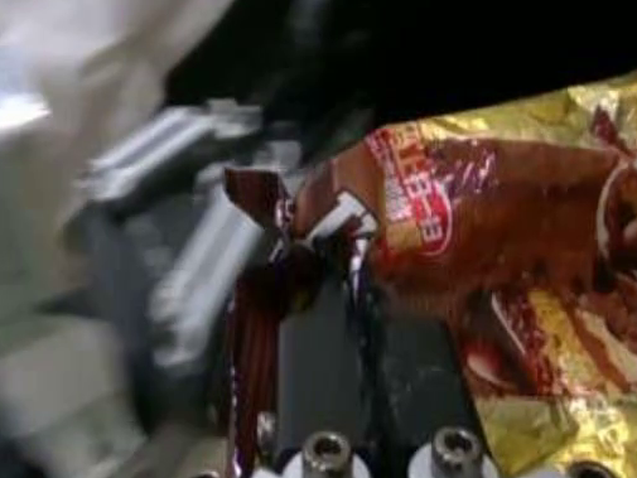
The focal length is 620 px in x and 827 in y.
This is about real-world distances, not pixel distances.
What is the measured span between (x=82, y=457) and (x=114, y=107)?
46.1 centimetres

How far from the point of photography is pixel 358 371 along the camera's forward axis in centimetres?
11.3

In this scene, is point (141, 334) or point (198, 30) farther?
point (198, 30)

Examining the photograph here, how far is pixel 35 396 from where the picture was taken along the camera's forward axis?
0.553 feet

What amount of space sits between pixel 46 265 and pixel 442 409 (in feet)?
0.37

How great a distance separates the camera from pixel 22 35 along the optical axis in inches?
21.99

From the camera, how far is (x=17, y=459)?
17.9cm

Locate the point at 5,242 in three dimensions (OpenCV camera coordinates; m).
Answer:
(-0.080, 0.001, 0.155)

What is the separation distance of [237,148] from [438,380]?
0.14m

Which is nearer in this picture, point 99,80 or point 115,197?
point 115,197

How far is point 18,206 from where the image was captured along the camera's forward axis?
0.15 metres

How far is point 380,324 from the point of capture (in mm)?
122

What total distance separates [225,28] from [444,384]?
1.991 feet

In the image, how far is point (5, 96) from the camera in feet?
0.50

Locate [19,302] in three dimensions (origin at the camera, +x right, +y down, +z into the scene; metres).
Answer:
(-0.081, 0.013, 0.162)

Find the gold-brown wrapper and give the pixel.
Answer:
[623,261]

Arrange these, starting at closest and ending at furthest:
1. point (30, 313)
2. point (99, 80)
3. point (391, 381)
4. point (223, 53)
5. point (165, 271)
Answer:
point (391, 381)
point (30, 313)
point (165, 271)
point (99, 80)
point (223, 53)

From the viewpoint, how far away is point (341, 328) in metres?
0.12
